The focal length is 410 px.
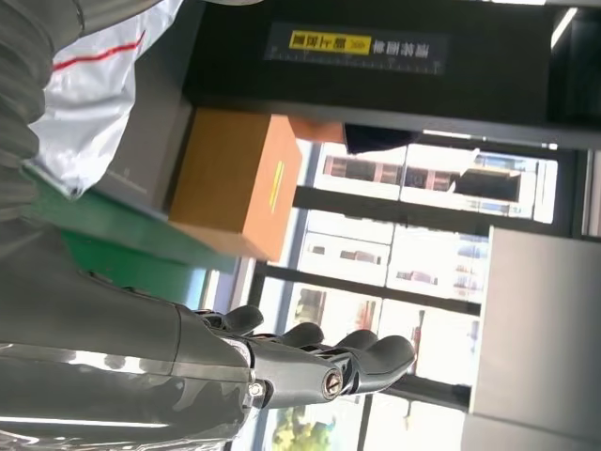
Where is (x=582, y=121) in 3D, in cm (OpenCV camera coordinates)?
(25.2, -9.3, 35.4)

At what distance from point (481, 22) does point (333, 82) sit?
0.492 ft

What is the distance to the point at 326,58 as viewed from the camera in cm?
42.1

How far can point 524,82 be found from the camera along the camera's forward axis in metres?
0.367

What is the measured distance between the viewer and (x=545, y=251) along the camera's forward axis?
1783mm

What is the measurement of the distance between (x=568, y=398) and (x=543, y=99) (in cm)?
176.5

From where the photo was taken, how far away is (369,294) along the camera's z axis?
213.4 centimetres

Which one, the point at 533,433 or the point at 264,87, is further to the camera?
the point at 533,433

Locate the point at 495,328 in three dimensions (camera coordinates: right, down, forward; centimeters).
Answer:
(86.2, 45.5, 175.5)

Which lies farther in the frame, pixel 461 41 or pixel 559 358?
pixel 559 358

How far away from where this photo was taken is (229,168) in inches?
19.31

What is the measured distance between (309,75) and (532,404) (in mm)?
1817

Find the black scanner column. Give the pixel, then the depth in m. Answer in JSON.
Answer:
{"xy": [400, 65], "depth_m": 0.399}

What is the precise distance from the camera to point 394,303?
6.861 feet

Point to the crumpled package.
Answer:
[94, 89]

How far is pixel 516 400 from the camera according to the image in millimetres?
1677

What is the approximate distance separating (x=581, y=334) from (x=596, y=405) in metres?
0.281

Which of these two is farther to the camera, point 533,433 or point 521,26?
point 533,433

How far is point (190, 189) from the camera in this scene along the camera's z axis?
0.491 m
